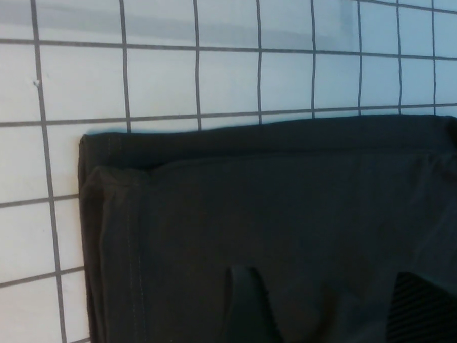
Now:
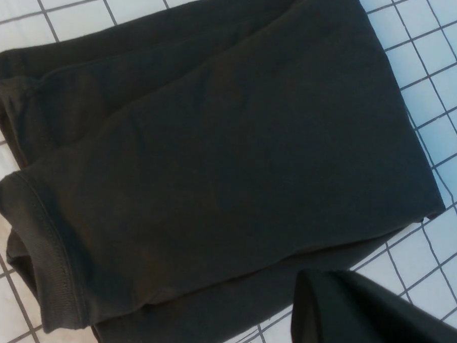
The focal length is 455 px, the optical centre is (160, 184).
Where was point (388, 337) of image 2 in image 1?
on the gripper
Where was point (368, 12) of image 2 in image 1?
out of view
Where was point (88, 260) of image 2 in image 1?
out of view
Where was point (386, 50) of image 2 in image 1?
out of view
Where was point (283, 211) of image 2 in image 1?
out of view
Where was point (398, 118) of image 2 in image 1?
out of view
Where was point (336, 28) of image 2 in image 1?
out of view
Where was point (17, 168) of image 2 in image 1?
out of view
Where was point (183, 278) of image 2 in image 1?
out of view
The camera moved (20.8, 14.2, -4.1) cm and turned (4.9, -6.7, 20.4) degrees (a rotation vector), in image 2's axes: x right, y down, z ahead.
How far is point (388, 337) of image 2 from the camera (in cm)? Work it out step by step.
Same point in image 1: it moves with the camera, so can't triangulate
Estimated depth ~ 9.0 cm
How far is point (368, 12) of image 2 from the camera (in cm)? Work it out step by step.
Same point in image 1: out of view, so can't triangulate
Estimated depth ~ 44.6 cm
